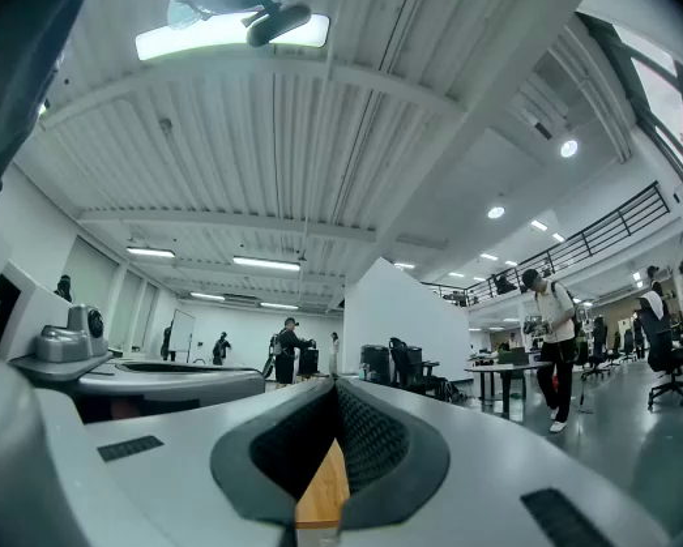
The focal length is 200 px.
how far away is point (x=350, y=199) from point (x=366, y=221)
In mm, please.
Roughly 472 mm

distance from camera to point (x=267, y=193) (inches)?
Roughly 87.5 in

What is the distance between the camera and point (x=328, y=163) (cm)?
Roughly 185.5 cm

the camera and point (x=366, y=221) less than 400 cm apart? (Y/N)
Y

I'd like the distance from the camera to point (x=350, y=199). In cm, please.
Roughly 230.7 cm

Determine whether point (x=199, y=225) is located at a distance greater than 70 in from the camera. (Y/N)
Y

